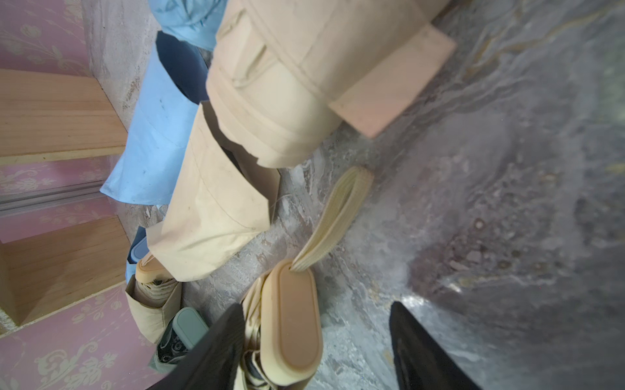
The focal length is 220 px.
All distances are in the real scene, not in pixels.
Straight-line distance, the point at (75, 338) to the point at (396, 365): 85.1 cm.
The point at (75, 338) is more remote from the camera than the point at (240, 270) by 35.1 cm.
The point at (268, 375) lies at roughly 10.6 cm from the camera.
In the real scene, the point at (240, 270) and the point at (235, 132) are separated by 15.9 cm, point to point.
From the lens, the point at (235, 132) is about 8.9 cm away.
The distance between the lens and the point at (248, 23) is 7.0 cm.
